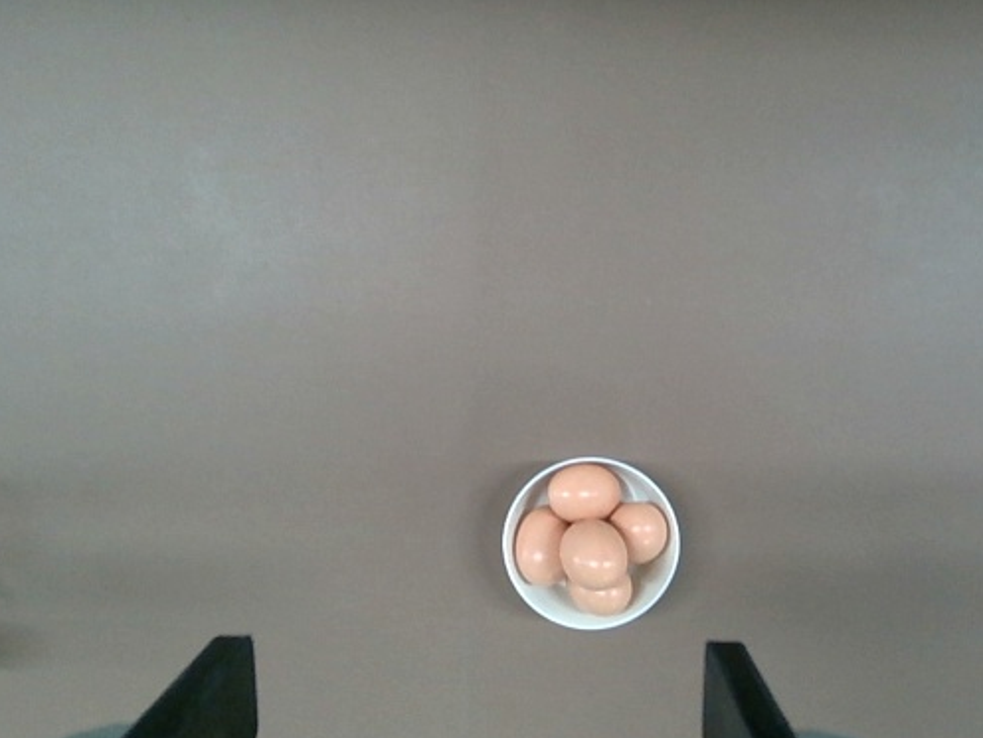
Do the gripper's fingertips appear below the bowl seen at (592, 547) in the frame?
Yes.
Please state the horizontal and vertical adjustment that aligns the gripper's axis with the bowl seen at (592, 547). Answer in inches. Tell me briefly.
Move 1.9in right and 3.4in down.
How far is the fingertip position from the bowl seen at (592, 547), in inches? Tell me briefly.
The fingertips are 13.2in from the bowl seen at (592, 547).
